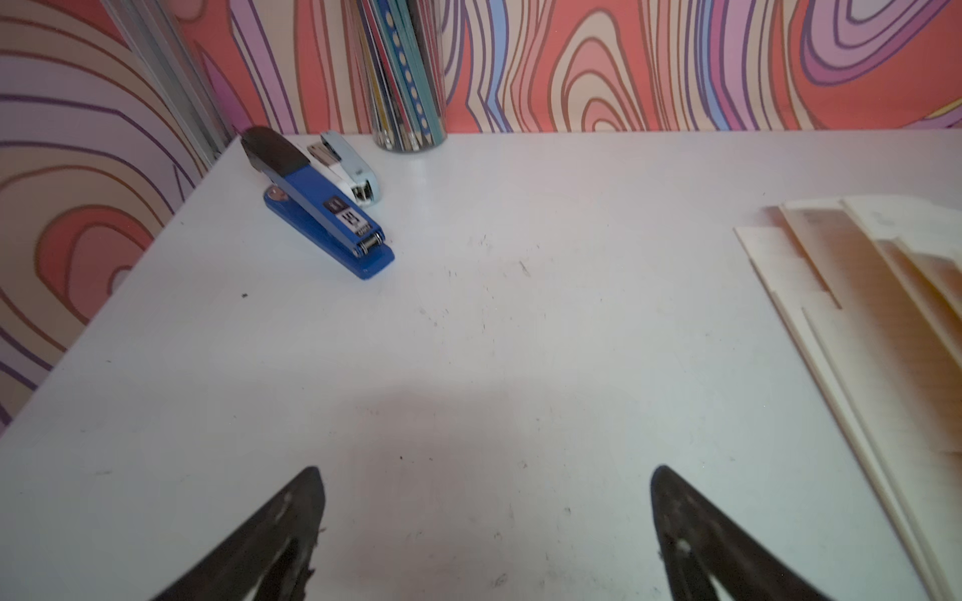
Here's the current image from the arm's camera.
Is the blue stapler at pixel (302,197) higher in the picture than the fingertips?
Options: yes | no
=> yes
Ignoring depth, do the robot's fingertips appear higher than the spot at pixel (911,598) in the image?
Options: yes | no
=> yes
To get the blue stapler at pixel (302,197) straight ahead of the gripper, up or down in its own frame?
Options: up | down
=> up
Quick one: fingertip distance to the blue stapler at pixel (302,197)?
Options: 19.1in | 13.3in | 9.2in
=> 9.2in
